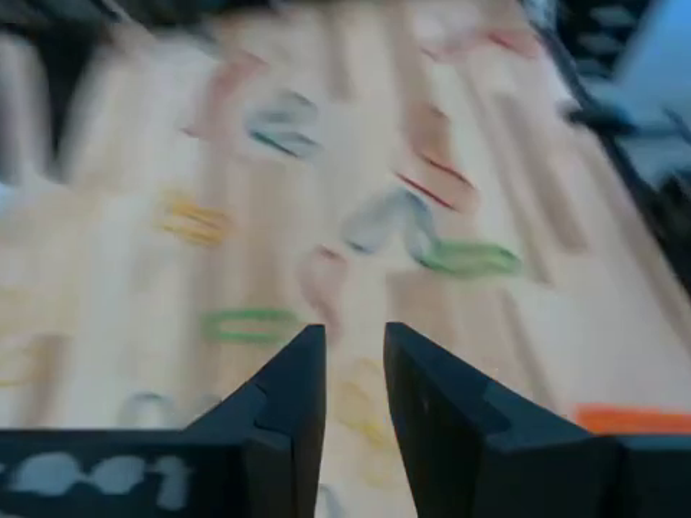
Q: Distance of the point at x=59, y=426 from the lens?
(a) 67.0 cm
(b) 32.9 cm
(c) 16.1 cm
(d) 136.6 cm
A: (b) 32.9 cm
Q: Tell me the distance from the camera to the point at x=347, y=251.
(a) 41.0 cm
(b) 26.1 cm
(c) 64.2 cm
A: (a) 41.0 cm
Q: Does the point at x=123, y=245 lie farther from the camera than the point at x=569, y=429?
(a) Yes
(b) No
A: (a) Yes
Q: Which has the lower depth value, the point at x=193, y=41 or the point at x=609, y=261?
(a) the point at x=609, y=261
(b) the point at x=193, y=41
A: (a) the point at x=609, y=261
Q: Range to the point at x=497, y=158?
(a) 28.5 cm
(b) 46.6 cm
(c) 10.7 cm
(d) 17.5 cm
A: (b) 46.6 cm
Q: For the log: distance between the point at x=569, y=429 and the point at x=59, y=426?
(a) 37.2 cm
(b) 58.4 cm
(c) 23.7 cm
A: (a) 37.2 cm
